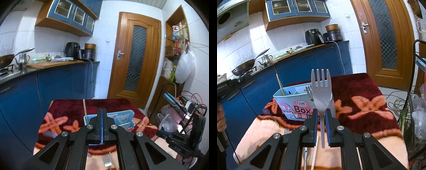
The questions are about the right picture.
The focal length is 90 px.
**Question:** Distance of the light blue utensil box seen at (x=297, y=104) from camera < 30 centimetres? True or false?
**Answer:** true

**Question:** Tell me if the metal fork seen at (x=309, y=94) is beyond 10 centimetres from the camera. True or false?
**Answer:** true

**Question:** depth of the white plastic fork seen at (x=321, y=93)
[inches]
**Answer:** 5

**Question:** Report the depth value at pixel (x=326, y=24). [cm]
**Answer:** 144

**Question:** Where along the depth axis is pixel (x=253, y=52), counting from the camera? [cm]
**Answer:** 88

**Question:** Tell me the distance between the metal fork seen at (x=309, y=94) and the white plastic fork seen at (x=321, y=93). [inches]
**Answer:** 3

